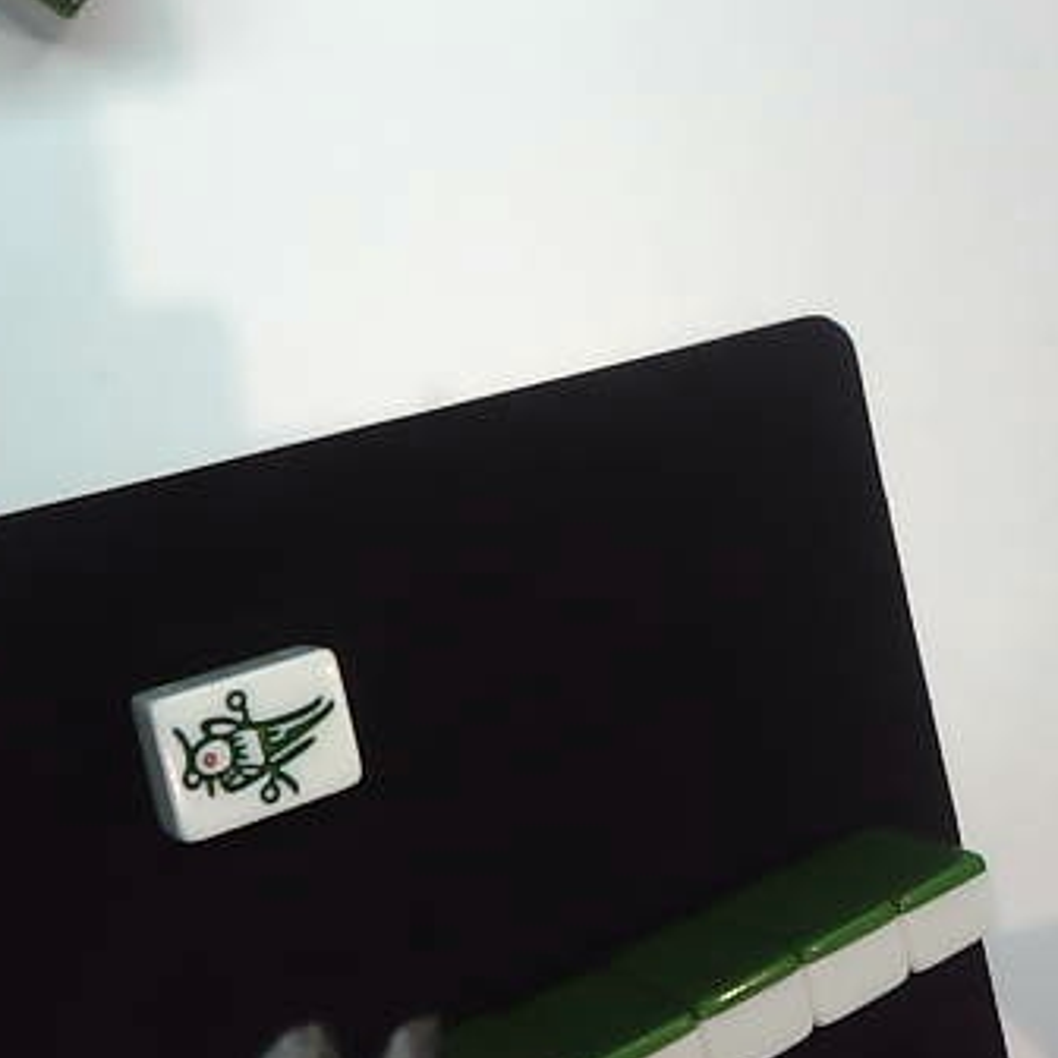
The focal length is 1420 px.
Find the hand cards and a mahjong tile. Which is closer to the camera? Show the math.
Hand cards: at (713, 999), depth ≈ 34.7 cm
Mahjong tile: at (247, 741), depth ≈ 31.5 cm
Comparison: 31.5 < 34.7
Answer: mahjong tile
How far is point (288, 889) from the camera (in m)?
0.34
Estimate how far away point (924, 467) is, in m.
0.45
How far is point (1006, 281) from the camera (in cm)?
46.5
